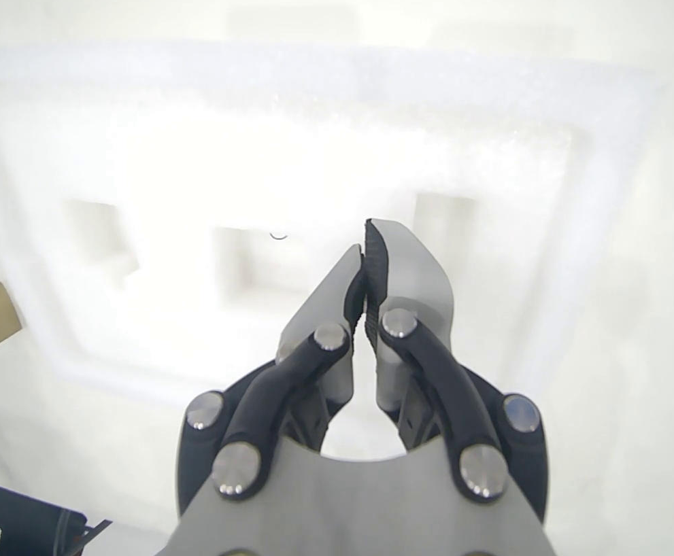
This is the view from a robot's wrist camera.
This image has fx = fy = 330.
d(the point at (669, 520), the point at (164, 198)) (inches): 20.4
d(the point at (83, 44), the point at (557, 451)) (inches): 16.9
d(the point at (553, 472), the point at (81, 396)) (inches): 16.7
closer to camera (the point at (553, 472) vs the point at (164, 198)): point at (164, 198)
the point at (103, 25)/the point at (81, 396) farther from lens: point at (81, 396)
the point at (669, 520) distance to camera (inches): 11.0
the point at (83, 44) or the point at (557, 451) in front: point at (83, 44)
